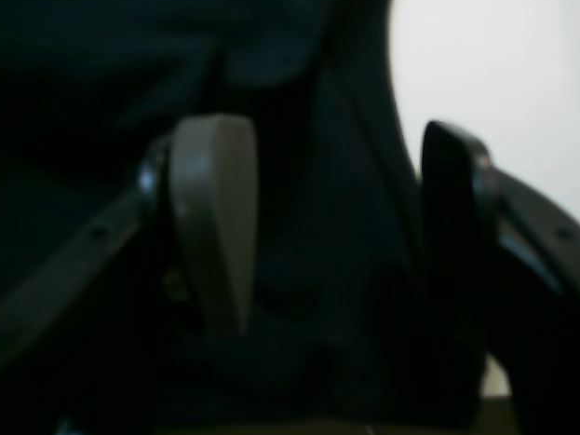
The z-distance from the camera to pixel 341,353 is 16.4cm.
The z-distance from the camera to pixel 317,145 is 17.4cm.
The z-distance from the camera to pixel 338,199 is 17.3cm.
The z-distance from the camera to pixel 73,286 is 7.1cm.
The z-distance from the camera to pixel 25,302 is 6.9cm.
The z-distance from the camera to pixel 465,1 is 18.0cm.
